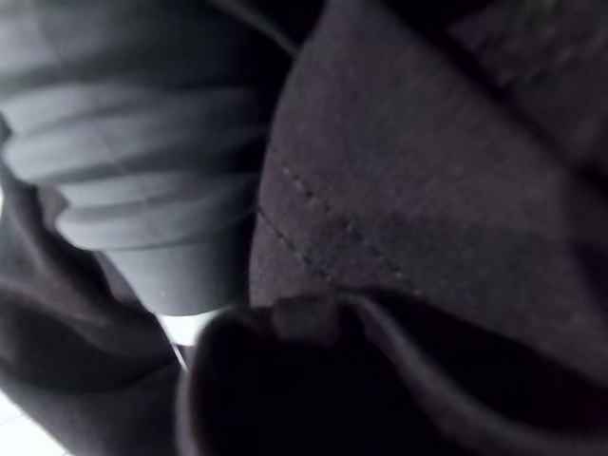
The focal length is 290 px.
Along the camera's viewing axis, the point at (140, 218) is 53 millimetres out.
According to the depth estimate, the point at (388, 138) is 60 millimetres from the camera.
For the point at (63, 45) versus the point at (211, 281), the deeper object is the point at (211, 281).
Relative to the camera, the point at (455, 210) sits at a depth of 59 millimetres.
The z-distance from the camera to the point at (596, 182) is 51 millimetres.
